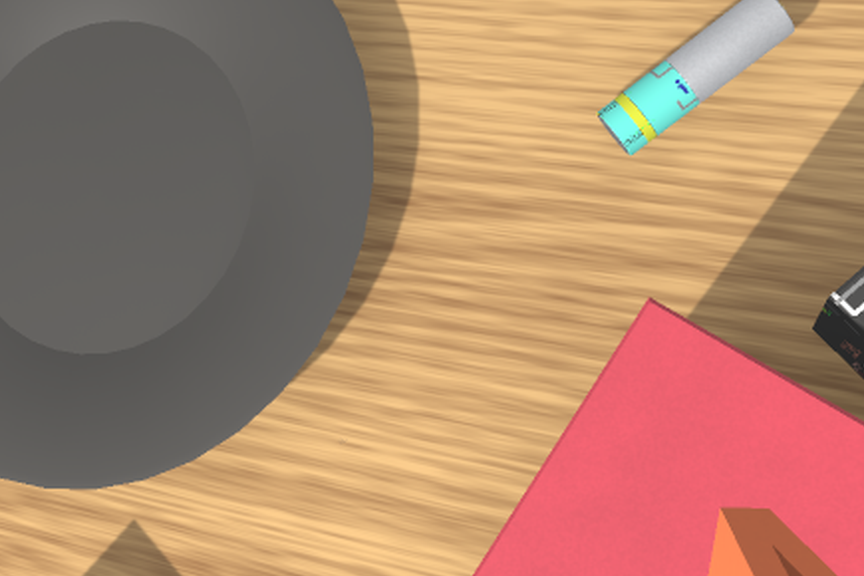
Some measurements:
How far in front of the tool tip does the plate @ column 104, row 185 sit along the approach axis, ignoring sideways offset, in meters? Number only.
0.237

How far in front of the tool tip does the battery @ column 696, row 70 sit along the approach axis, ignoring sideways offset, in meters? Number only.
0.190

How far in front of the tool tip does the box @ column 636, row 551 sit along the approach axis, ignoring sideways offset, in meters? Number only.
0.076

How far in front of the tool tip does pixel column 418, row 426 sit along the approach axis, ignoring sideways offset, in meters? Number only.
0.172

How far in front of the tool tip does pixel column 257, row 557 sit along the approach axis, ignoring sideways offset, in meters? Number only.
0.164

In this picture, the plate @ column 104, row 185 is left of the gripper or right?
left

